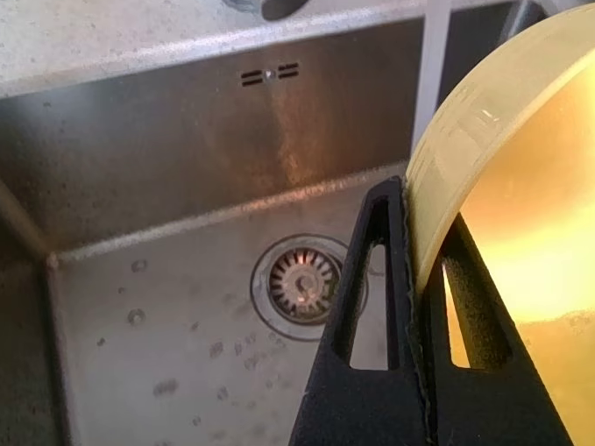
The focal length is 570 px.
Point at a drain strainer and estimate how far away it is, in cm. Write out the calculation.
Position in the image: (295, 279)
Edge pixels: (278, 332), (309, 235)
Size in pixels = √((309 - 278)² + (332 - 235)²) = 102 px
Physical size ≈ 10.1 cm
Distance = focal length × physical size / size in pixels = 570 × 10.1 / 102 = 56.4 cm
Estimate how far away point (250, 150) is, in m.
0.52
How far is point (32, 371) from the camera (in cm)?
43.1
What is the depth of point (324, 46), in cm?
45.4
